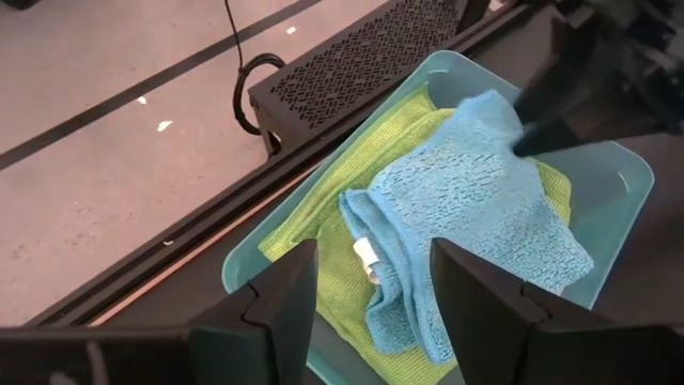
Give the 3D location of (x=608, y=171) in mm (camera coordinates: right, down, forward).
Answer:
(200, -18, 260)

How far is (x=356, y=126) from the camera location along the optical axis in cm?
32.0

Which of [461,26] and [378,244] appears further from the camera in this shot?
[461,26]

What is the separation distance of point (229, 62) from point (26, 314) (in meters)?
1.120

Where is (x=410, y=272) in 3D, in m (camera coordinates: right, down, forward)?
(0.039, 0.045, 0.205)

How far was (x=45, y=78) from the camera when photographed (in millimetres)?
1416

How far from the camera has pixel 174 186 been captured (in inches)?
47.64

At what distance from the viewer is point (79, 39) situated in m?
1.519

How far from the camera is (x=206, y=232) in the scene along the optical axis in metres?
0.272

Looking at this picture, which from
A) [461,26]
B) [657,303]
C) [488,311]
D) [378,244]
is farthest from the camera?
[461,26]

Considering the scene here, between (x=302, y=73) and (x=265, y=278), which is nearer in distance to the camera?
(x=265, y=278)

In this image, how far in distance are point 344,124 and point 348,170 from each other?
87mm

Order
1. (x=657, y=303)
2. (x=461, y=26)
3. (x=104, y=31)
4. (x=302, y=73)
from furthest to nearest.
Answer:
(x=104, y=31) > (x=302, y=73) > (x=461, y=26) > (x=657, y=303)

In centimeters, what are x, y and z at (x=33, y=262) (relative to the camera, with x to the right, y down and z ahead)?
(-97.9, 21.1, 107.6)

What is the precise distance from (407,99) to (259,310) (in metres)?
0.241

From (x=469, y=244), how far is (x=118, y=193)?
4.283 feet

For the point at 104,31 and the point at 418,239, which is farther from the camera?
the point at 104,31

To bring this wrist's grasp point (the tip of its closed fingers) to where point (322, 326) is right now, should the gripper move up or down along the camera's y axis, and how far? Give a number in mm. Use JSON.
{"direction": "down", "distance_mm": 75}

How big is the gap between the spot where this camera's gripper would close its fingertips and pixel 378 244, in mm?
99

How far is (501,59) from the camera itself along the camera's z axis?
379 millimetres

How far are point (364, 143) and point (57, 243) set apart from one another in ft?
4.226

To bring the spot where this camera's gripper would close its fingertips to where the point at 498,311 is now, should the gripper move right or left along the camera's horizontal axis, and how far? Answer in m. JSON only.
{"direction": "right", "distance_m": 0.020}

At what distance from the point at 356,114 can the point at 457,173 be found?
0.136 metres

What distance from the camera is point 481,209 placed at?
8.75 inches

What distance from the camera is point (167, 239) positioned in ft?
0.866

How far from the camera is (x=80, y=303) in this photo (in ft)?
0.797

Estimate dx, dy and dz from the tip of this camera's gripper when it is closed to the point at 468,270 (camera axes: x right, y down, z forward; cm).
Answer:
(1.9, -0.2, -2.8)
